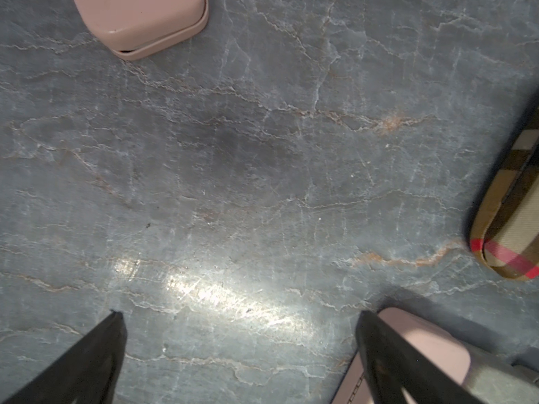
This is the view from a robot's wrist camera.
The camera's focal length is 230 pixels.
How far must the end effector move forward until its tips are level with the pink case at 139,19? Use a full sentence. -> The approach depth from the fingertips to the pink case at 139,19 is about 86 mm.
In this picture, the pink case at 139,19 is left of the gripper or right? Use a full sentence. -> Relative to the end effector, the pink case at 139,19 falls on the left.
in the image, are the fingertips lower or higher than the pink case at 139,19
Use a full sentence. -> The fingertips are lower in the image.
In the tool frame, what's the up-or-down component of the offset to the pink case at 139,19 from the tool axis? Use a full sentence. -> From the hand camera's perspective, the pink case at 139,19 is offset from the gripper centerline by 109 mm up.
